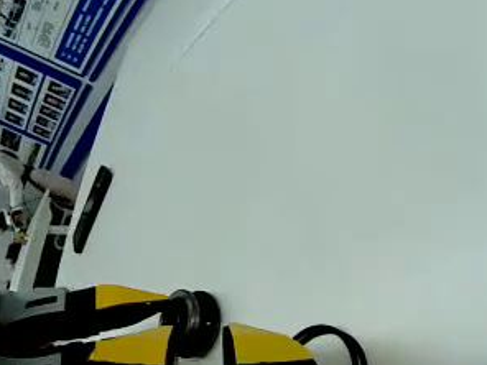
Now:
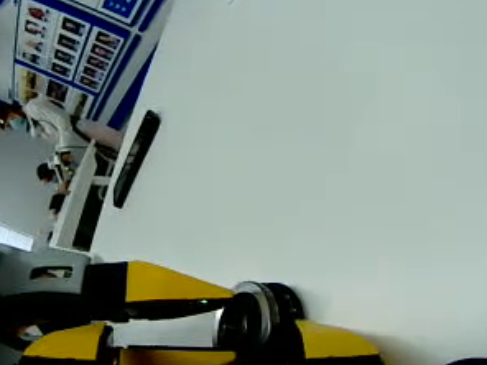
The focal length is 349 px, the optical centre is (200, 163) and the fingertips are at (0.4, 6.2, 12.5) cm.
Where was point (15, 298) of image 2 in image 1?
[14, 324]
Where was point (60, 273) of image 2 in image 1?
[47, 301]
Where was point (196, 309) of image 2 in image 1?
[144, 314]
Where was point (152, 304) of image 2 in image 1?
[112, 310]
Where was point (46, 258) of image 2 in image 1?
[34, 294]
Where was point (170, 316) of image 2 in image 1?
[127, 324]
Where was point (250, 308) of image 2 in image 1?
[182, 309]
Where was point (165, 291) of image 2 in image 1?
[125, 302]
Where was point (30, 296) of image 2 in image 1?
[26, 321]
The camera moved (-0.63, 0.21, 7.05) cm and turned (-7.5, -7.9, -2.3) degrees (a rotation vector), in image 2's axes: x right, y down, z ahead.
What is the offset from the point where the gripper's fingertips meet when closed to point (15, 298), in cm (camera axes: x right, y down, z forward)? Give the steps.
Match in image 1: (14, 324)
Lens distortion: too large to triangulate
Depth by eye ≈ 14.5 cm
Right of the camera ≈ -9.1 cm
Down from the camera ≈ 6.7 cm
From the fingertips = (right, down, depth) - fingertips = (-9.1, 6.7, 14.5) - (0.4, 6.2, 12.5) = (-9.5, 0.5, 2.0) cm
Would the fingertips close on that exact spot? no
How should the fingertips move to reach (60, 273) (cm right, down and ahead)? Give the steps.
Match in image 1: (47, 301)
Lens distortion: too large to triangulate
Depth by eye ≈ 15.7 cm
Right of the camera ≈ -7.0 cm
Down from the camera ≈ 5.5 cm
From the fingertips = (right, down, depth) - fingertips = (-7.0, 5.5, 15.7) - (0.4, 6.2, 12.5) = (-7.4, -0.7, 3.2) cm
Would the fingertips close on that exact spot? no
